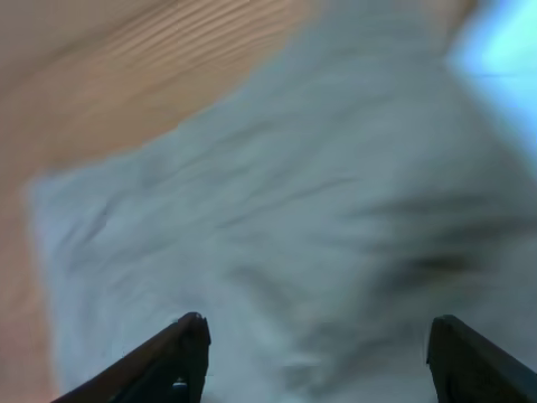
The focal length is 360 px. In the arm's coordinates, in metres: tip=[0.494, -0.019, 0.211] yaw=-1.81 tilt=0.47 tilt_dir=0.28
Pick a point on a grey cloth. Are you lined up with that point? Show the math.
Grey cloth: at (335, 214)
Where the gripper would land: (382, 235)
Error right in the image: about -0.041 m
Error up in the image: about 0.017 m
Image right, in the arm's axes = (cos(yaw), sin(yaw)) = (cos(-1.81), sin(-1.81)) = (-0.237, -0.972)
Image up, in the arm's axes = (-sin(yaw), cos(yaw)) = (0.972, -0.237)
Move = error right * image right + error up * image up = -0.041 * (-0.237, -0.972) + 0.017 * (0.972, -0.237) = (0.026, 0.036) m
Target = tip + move = (0.494, -0.019) + (0.026, 0.036) = (0.520, 0.017) m
Length of the move = sqrt(0.026^2 + 0.036^2) = 0.044 m
Lined up (within 0.02 m)? 0.044 >= 0.02, so no
